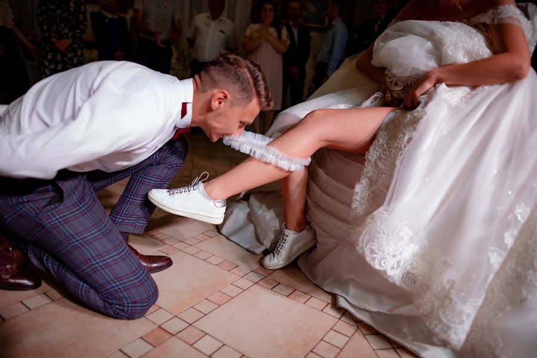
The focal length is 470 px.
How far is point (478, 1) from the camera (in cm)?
144.1
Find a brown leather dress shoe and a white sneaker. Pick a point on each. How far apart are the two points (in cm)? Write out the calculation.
Brown leather dress shoe: pixel (152, 261), depth: about 153.1 cm
White sneaker: pixel (190, 202), depth: about 141.7 cm
Gap across the image: about 24.5 cm
Depth gap = 153.1 - 141.7 = 11.4 cm
Distance = sqrt(gap across the image^2 + depth gap^2) = sqrt(24.5^2 + 11.4^2) = 27.0 cm
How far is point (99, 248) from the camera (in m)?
1.274
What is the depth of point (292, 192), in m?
1.613
